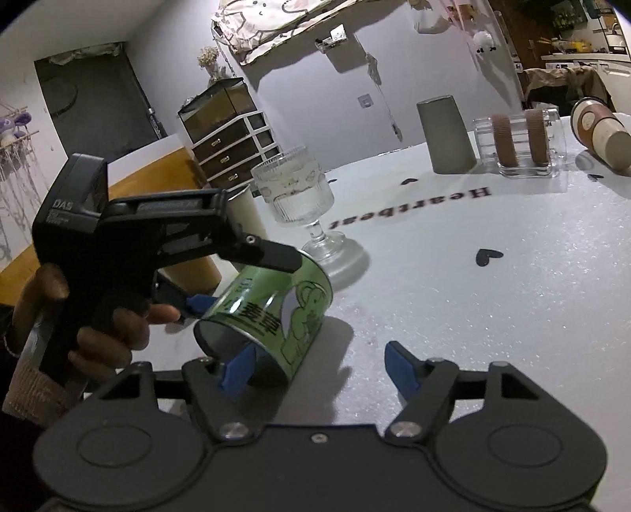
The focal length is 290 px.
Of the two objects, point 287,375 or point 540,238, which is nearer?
point 287,375

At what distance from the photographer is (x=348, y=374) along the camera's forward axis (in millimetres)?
183

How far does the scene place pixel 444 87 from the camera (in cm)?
92.9

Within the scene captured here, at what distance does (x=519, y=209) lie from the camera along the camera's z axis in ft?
0.80

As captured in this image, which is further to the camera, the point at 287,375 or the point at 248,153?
the point at 248,153

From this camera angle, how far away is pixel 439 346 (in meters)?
0.17

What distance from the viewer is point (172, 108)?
1310 mm

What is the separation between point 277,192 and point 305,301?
14.3 cm

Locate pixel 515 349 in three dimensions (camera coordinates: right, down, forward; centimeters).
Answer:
(11.2, 4.4, 13.9)

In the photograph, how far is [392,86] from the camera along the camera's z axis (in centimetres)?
100.3

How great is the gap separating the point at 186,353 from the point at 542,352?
0.32 m

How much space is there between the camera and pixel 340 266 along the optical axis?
30.0 cm

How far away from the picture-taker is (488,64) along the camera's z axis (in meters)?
0.79

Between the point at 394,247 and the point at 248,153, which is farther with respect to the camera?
the point at 248,153

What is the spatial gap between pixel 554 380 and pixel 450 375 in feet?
0.30

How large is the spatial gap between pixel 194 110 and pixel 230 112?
224mm

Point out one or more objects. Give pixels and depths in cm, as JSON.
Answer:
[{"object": "white table", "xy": [492, 315], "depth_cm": 16.7}, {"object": "cup", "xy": [272, 311], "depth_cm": 17.1}]

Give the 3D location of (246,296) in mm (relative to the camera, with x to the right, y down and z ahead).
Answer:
(-45, 14, 172)
